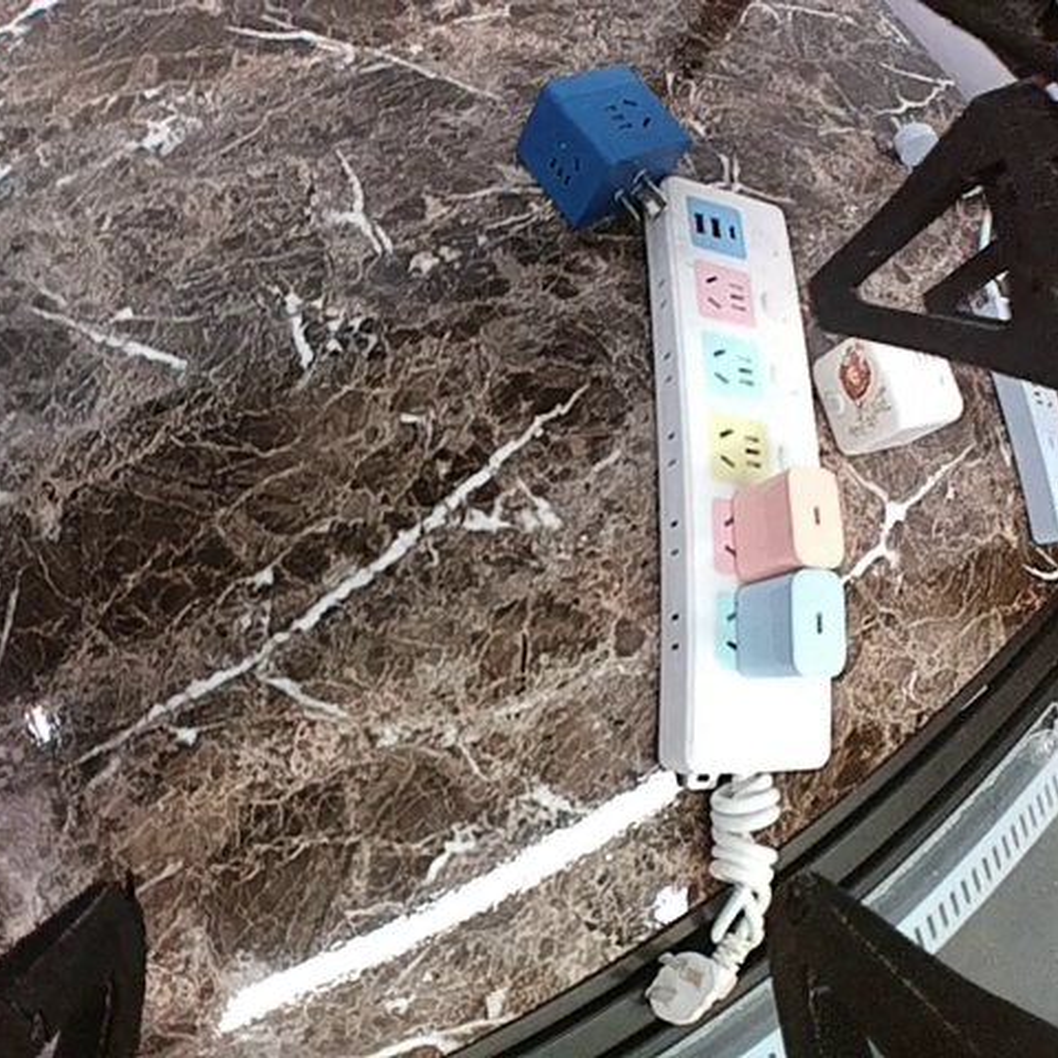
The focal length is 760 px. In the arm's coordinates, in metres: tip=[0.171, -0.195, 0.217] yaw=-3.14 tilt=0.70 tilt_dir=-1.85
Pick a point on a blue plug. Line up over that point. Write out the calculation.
Blue plug: at (596, 131)
Where the gripper would land: (348, 794)
Error right in the image ≈ 0.104 m
Error up in the image ≈ 0.294 m
Image right, in the arm's axes = (cos(yaw), sin(yaw)) = (cos(-3.14), sin(-3.14)) = (-1.000, -0.002)
Image up, in the arm's axes = (-sin(yaw), cos(yaw)) = (0.002, -1.000)
Move = error right · image right + error up · image up = 0.104 · (-1.000, -0.002) + 0.294 · (0.002, -1.000) = (-0.103, -0.294) m
Goal = tip + move = (0.171, -0.195) + (-0.103, -0.294) = (0.068, -0.489) m
Length of the move = √((-0.103)² + (-0.294)²) = 0.312 m
Already lined up (within 0.02 m)? 0.312 ≥ 0.02, so no
